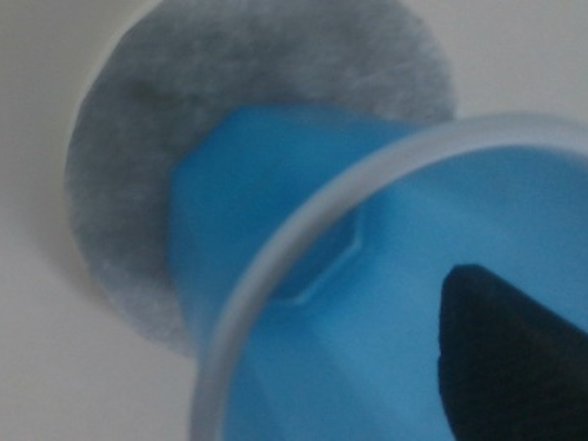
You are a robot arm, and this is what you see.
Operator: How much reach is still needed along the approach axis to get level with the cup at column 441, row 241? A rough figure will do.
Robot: Close to 7 cm.
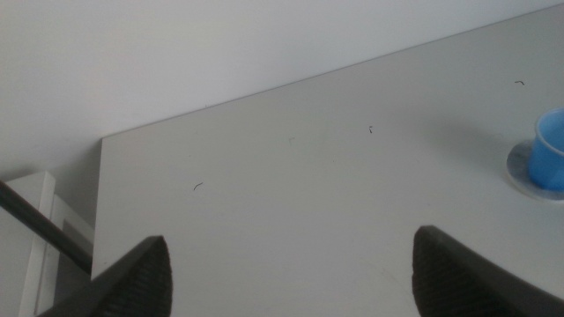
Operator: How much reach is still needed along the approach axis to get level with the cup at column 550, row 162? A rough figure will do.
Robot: Close to 29 cm.
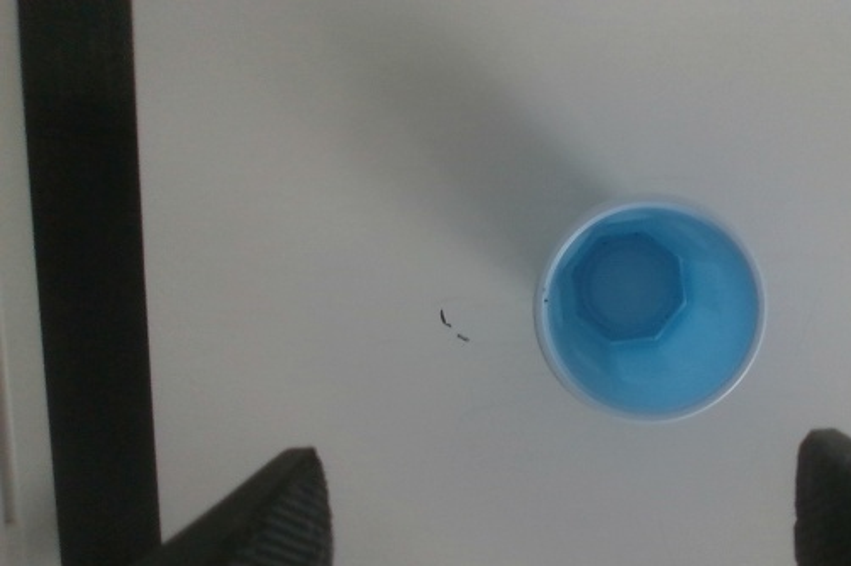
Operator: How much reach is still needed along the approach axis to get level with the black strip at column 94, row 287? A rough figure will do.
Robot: Close to 20 cm.
